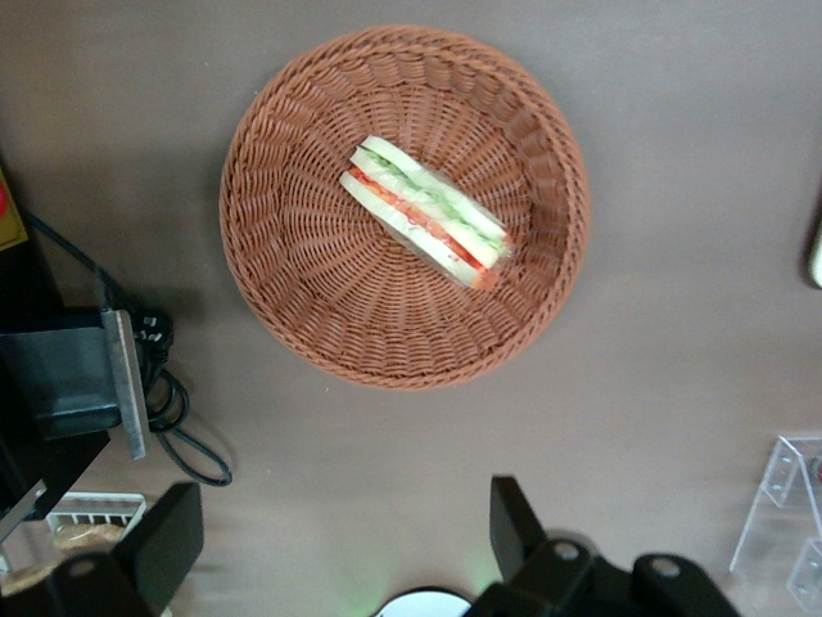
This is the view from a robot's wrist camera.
How far from the camera would you say the sandwich is? (in cm) Just the number.
=> 35.0
How far from the camera would you say the basket is? (in cm) Just the number.
=> 46.1
For a 19 centimetres opening, is the basket narrow enough? Answer yes or no.
=> No
